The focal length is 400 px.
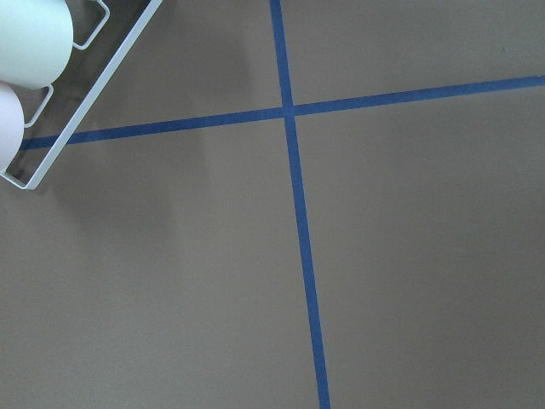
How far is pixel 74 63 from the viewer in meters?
0.37

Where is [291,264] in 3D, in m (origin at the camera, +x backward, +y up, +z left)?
(-0.364, -0.053, -0.017)

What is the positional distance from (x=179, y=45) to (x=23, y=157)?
17.7 cm

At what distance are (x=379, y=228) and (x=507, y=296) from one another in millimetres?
133

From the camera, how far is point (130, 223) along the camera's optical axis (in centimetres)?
36.6

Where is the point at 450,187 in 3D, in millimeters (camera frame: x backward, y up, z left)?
(-364, 17, -163)

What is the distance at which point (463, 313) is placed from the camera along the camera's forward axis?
36.2 centimetres

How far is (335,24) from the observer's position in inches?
14.44

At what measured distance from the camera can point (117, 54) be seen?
0.36 meters

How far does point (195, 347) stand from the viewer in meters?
0.36

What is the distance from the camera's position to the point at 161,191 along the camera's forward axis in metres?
0.37

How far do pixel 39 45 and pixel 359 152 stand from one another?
263mm

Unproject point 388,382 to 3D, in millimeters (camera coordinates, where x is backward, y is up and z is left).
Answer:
(-362, -160, -106)

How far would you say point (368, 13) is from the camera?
367mm

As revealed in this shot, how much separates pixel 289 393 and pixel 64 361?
0.686ft

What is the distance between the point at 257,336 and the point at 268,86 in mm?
230

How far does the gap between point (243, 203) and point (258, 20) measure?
6.71 inches

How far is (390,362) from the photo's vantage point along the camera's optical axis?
1.187 ft
